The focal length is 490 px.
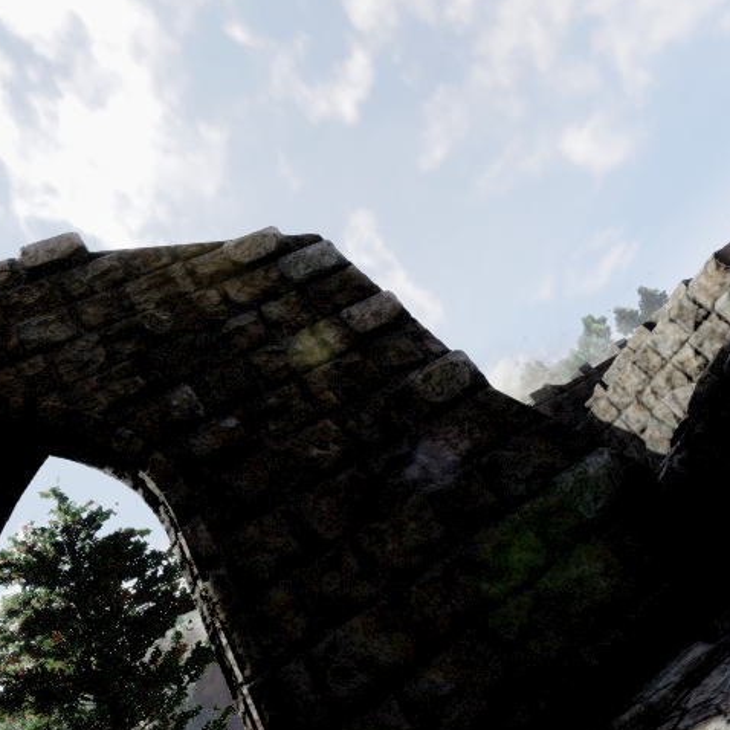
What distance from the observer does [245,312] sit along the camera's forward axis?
4.71 m

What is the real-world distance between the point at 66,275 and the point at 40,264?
0.27 meters

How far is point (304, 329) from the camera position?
4.59 m

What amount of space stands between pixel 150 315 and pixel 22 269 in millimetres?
1539

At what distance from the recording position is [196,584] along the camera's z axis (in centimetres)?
343

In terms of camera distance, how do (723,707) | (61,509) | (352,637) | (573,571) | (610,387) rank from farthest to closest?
(61,509), (610,387), (573,571), (352,637), (723,707)

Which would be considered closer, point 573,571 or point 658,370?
point 573,571

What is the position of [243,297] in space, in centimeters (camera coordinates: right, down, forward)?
(-118, -65, 482)

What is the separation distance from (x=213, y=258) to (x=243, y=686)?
3.88 metres

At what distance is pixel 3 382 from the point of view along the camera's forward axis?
165 inches

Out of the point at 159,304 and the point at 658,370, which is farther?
the point at 658,370

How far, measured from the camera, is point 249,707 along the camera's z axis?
9.56 feet

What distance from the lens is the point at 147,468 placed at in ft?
12.4

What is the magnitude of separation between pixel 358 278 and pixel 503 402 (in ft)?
6.28

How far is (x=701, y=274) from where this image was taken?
285 inches

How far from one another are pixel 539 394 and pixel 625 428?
2.25m

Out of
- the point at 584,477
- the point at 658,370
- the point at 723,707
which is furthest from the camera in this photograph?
the point at 658,370

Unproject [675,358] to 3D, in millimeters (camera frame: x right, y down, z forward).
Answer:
(5185, -95, 8166)

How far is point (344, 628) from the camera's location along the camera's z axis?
310cm

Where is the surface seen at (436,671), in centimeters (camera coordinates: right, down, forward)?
(45, 194, 296)

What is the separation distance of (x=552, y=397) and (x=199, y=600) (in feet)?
33.0

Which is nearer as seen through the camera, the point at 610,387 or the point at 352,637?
the point at 352,637

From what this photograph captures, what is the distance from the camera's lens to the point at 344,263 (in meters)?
5.08
